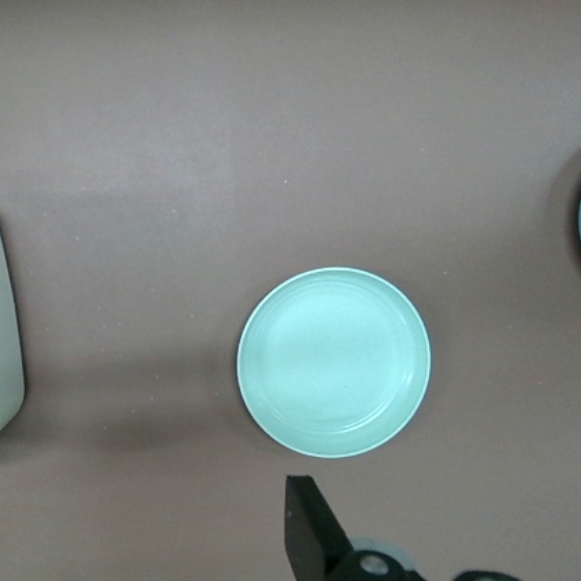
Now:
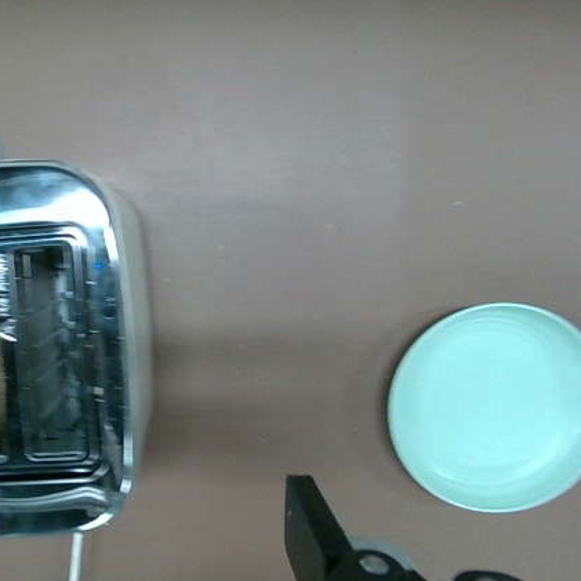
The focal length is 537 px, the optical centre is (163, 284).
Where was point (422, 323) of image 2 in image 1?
[266, 292]
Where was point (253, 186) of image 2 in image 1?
[101, 181]
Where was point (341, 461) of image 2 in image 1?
[206, 424]
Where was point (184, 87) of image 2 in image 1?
[31, 96]
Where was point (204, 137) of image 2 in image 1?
[53, 140]
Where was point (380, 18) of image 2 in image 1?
[200, 21]
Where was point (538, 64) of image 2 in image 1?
[343, 52]
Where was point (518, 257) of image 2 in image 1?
[344, 225]
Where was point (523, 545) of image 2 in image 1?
[376, 485]
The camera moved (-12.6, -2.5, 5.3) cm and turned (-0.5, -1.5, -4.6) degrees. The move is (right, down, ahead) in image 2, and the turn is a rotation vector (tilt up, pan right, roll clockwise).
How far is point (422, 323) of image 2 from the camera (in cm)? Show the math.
Same point in image 1: (266, 292)
Lens distortion: small
Without the rotation = (266, 292) rotated by (0.5, 1.5, 4.6) degrees = (280, 296)
Shift in x = 280 - 422 = -142 px
Pixels from centre = 280 - 163 = 117 px
Depth = (focal length * move right - pixels from centre * move ahead) / shift = (537 * (-12.6) - 117 * 5.3) / (-142) = (-6766.2 - 620.1) / (-142) = -7386.3 / (-142) = 52.0 cm
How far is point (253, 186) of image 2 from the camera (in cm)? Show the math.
Same point in image 1: (101, 181)
Lens distortion: small
Without the rotation = (101, 181) rotated by (0.5, 1.5, 4.6) degrees = (124, 172)
Shift in x = 124 - 253 = -129 px
Pixels from centre = 124 - 163 = -39 px
Depth = (focal length * move right - pixels from centre * move ahead) / shift = (537 * (-12.6) - (-39) * 5.3) / (-129) = (-6766.2 - (-206.7)) / (-129) = -6559.5 / (-129) = 50.8 cm
